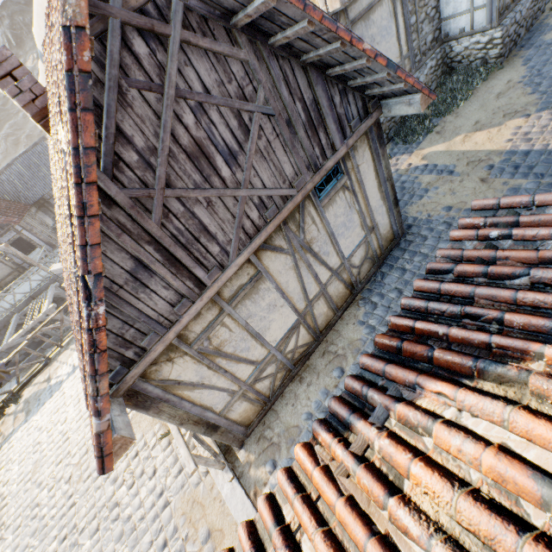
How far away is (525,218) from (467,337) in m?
1.05

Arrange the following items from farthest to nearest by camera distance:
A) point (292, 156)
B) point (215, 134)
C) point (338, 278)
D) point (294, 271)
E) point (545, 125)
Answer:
point (545, 125) > point (338, 278) > point (294, 271) > point (292, 156) > point (215, 134)

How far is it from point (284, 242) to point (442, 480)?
136 inches

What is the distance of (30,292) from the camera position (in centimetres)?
1798

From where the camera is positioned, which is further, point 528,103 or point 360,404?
point 528,103

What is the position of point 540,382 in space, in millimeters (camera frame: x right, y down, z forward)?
(1181, 476, 1233)

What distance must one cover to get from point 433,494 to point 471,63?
1296cm

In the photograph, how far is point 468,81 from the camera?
8945 millimetres

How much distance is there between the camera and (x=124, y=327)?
2.96m

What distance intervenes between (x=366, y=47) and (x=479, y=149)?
5984 mm

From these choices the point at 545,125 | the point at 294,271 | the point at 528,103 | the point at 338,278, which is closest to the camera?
the point at 294,271

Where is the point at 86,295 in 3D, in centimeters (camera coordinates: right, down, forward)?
(-142, 15, 208)

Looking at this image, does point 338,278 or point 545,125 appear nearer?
point 338,278

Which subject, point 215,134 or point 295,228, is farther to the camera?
point 295,228

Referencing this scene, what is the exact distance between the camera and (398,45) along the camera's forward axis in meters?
8.38

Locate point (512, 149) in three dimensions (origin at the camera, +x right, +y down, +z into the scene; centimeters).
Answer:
(562, -300, 655)

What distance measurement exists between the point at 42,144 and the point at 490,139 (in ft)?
106

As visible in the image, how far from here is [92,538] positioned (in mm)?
5508

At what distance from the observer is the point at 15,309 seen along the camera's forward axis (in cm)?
1783

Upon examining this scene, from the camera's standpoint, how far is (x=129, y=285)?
9.39 ft

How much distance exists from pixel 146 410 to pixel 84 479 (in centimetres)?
497

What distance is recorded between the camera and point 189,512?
4941 mm

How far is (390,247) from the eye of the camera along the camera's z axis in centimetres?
629
